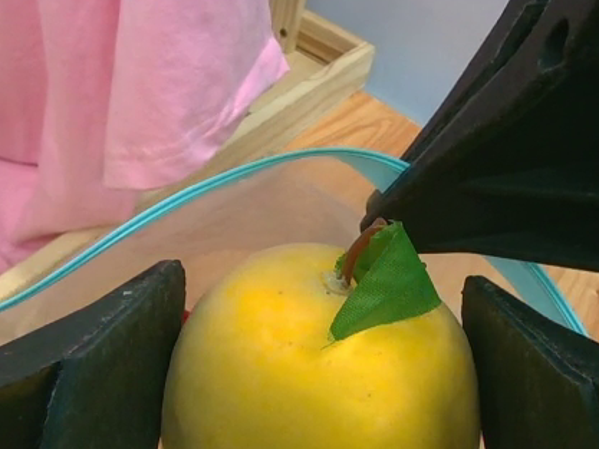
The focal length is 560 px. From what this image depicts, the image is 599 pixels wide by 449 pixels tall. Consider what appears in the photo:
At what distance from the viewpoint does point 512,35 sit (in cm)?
11.5

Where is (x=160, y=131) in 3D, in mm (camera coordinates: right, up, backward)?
(-60, 40, -243)

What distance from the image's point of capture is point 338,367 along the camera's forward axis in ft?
0.34

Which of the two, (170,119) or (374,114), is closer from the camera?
(170,119)

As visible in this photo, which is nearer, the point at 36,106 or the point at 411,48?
the point at 36,106

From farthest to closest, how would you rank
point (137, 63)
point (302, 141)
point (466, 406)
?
point (302, 141), point (137, 63), point (466, 406)

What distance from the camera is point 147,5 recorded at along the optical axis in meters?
0.21

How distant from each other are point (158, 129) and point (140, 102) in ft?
0.04

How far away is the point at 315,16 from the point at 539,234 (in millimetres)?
571

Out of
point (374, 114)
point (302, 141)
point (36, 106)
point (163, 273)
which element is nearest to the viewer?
point (163, 273)

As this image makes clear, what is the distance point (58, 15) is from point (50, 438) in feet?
0.77

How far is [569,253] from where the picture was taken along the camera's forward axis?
134 mm

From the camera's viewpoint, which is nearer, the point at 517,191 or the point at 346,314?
the point at 346,314

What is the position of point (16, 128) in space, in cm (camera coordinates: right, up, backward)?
(-20.3, 6.9, -40.9)

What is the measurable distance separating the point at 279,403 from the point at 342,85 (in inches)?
21.42

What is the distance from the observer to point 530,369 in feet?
0.33

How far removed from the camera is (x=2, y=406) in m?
0.07

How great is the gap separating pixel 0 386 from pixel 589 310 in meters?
0.52

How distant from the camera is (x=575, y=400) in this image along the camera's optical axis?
0.08 meters

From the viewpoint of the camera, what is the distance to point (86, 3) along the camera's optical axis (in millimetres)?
261

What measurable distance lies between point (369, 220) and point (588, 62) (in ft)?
0.24

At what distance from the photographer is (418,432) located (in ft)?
0.34

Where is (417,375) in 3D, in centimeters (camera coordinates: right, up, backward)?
(2.3, -2.9, -10.7)
